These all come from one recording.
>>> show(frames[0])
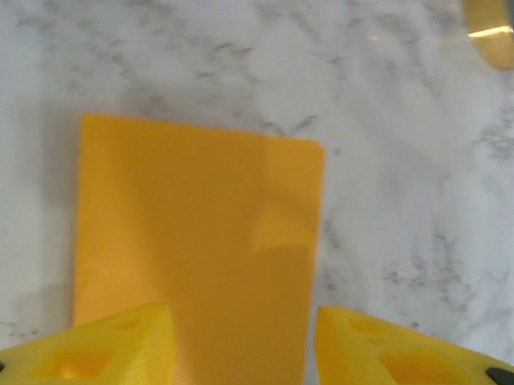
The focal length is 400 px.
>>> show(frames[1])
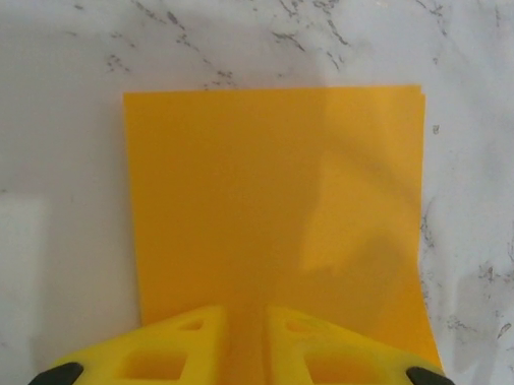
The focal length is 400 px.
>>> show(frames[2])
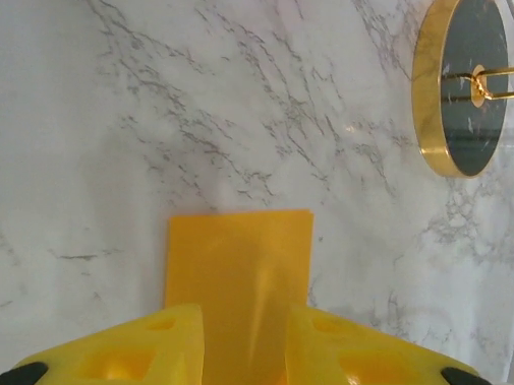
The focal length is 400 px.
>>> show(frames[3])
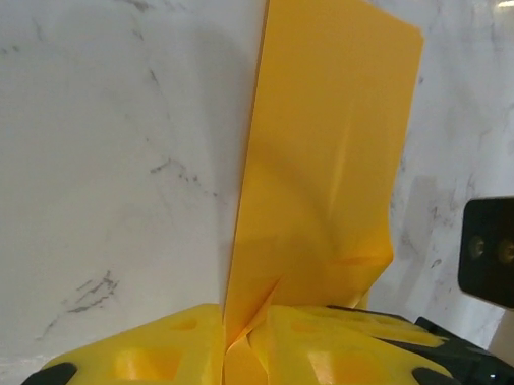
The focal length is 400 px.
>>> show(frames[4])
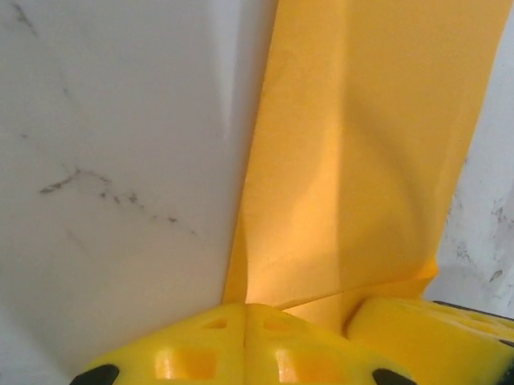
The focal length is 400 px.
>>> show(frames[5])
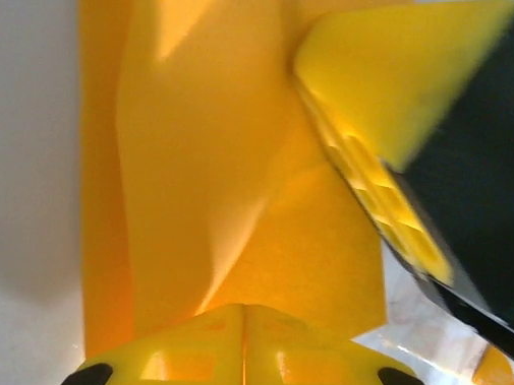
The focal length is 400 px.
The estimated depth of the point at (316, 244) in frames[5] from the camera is 122 millimetres.
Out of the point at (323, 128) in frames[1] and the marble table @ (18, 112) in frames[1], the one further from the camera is the point at (323, 128) in frames[1].
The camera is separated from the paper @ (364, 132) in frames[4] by 101 millimetres.
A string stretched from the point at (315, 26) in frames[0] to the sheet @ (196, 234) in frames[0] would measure 93 millimetres.
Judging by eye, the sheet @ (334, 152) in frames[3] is 155 millimetres from the camera.
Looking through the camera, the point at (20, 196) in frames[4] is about 55 millimetres away.
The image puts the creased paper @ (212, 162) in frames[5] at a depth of 89 millimetres.
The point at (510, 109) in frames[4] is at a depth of 156 millimetres.
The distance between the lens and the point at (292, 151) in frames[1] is 97 millimetres.
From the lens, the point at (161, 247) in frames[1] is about 80 millimetres away.
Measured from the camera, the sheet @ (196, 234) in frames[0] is 128 millimetres away.
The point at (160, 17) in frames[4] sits 61 millimetres from the camera.
